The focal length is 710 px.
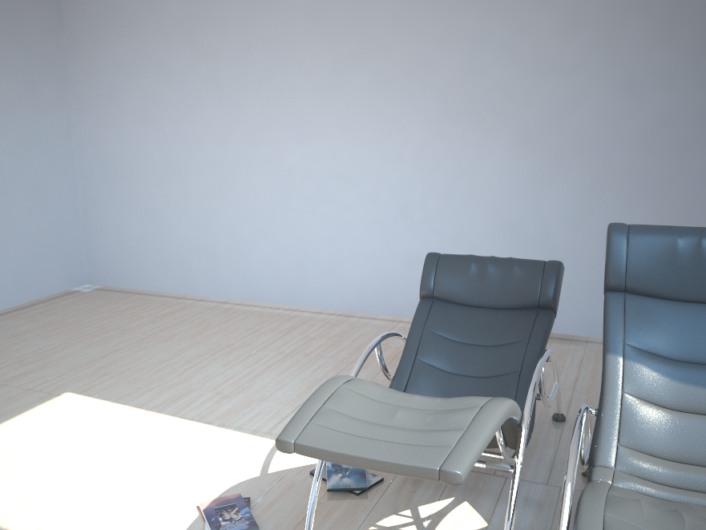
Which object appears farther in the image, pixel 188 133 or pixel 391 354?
pixel 188 133

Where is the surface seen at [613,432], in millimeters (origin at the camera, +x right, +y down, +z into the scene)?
(984, 633, 2695)

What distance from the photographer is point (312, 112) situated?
234 inches

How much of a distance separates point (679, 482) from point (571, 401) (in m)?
1.75

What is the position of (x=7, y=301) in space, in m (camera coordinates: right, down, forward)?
(-3.10, 0.33, 6.36)

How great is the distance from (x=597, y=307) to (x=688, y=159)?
1235 mm

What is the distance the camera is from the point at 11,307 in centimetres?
640

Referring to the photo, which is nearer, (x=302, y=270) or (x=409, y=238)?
(x=409, y=238)

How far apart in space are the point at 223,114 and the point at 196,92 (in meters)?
0.33

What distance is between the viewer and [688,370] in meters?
2.75

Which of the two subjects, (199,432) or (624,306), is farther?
(199,432)

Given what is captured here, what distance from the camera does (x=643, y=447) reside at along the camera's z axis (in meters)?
2.66

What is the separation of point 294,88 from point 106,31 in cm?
201

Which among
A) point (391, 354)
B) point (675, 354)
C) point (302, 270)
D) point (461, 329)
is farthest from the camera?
point (302, 270)

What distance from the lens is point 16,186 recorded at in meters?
6.35

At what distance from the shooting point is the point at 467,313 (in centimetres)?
375

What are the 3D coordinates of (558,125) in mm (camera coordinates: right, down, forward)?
(1508, -1022, 5211)

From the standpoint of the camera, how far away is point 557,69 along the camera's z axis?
514 centimetres

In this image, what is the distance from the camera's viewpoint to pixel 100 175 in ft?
22.7

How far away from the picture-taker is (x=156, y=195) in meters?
6.70

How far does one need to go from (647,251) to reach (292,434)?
1.63 m

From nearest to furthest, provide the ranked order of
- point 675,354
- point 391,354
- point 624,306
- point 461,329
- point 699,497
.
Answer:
1. point 699,497
2. point 675,354
3. point 624,306
4. point 461,329
5. point 391,354

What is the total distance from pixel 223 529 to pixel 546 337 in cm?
174
